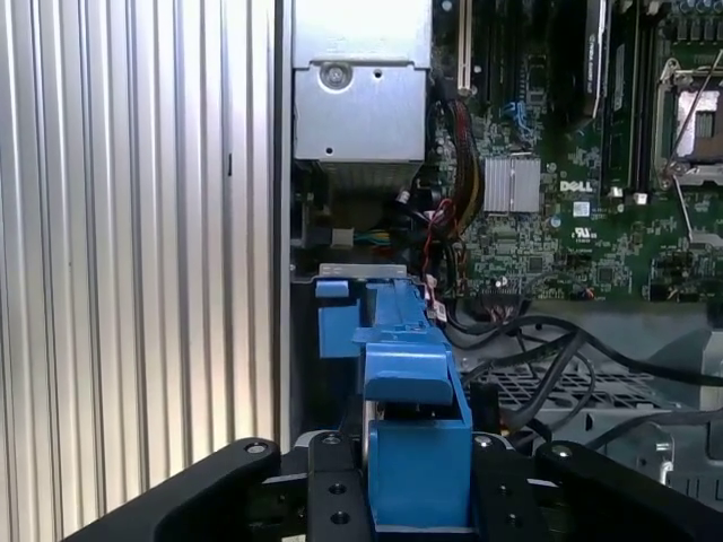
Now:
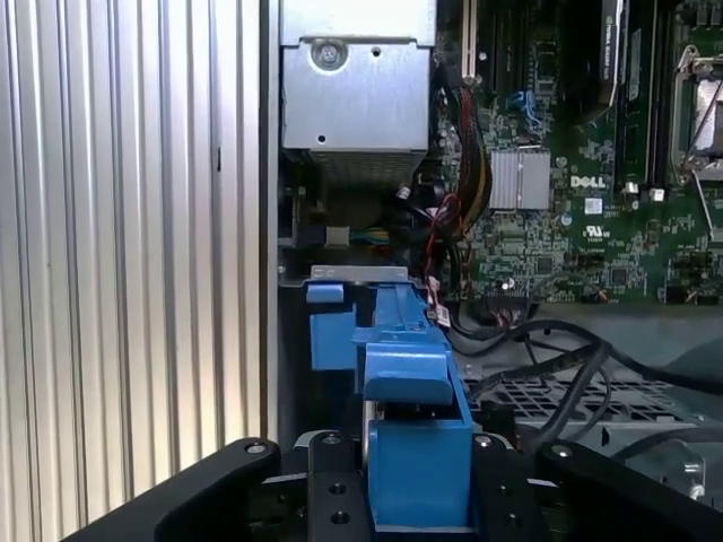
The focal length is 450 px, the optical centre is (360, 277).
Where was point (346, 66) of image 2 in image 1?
[351, 85]
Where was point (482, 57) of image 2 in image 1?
[477, 69]
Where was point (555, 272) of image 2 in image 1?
[545, 271]
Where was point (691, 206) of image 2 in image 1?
[673, 209]
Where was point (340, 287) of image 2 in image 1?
[345, 283]
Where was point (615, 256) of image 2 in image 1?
[601, 256]
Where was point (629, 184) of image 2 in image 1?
[614, 189]
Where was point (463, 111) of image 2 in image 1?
[458, 122]
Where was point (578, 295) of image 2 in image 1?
[568, 292]
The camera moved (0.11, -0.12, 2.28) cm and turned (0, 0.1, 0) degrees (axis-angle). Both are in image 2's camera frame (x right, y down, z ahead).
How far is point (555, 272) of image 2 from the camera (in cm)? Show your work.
Match in image 1: (545, 271)
Lens distortion: small
Without the rotation = (545, 271) rotated by (0, -0.1, 0) degrees = (544, 271)
Parallax in x = 544 − 555 = -11 px
Pixels from centre = 544 − 360 = 184 px
Depth = (focal length × move right − pixels from centre × move ahead) / parallax = (450 × 0.11 − 184 × 2.28) / (-11) = (49.5 − 419.52) / (-11) = -370.02 / (-11) = 33.6 cm
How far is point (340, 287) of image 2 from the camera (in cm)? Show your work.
Match in image 1: (345, 283)
Lens distortion: small
Without the rotation = (345, 283) rotated by (0, -0.1, 0) degrees = (344, 283)
Parallax in x = 344 − 340 = 4 px, too small to triangulate
Estimated depth ≈ 20.3 cm
